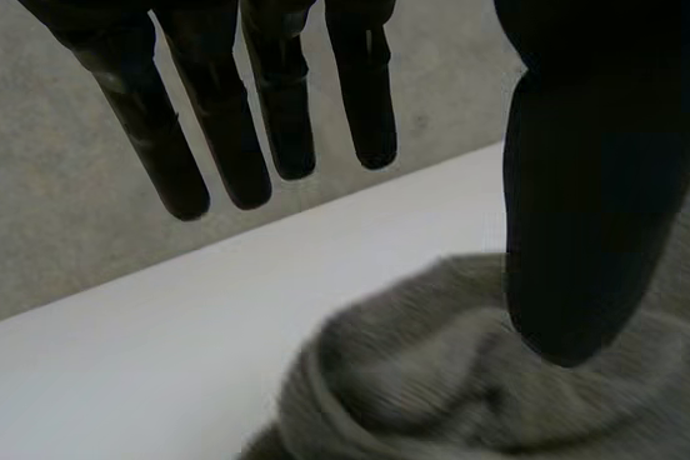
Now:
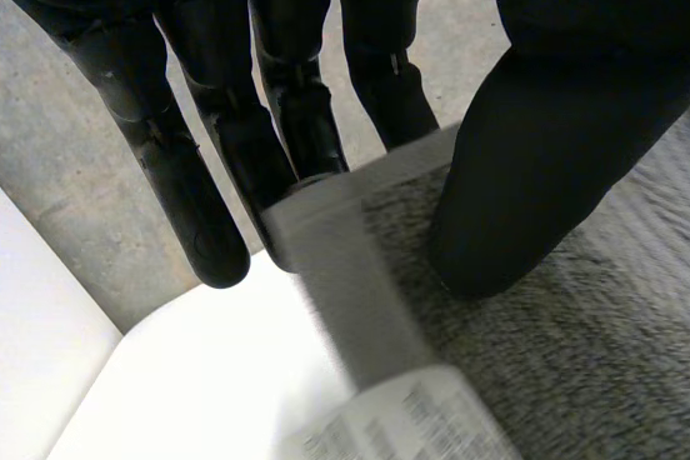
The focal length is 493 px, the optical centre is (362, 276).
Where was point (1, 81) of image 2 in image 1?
out of view
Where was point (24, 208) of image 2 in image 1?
out of view
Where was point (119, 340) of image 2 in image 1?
out of view
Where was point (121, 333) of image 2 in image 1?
out of view
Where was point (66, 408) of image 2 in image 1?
out of view
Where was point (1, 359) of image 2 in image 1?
out of view
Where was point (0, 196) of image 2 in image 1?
out of view
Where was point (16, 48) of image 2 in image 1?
out of view
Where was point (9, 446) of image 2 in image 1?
out of view
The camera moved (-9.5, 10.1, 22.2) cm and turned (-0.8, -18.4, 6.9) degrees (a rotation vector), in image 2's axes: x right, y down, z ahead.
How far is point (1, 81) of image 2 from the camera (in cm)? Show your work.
In image 1: out of view, so can't triangulate
Depth ≈ 43.4 cm
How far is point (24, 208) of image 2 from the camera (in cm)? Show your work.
In image 1: out of view, so can't triangulate
Depth ≈ 47.1 cm
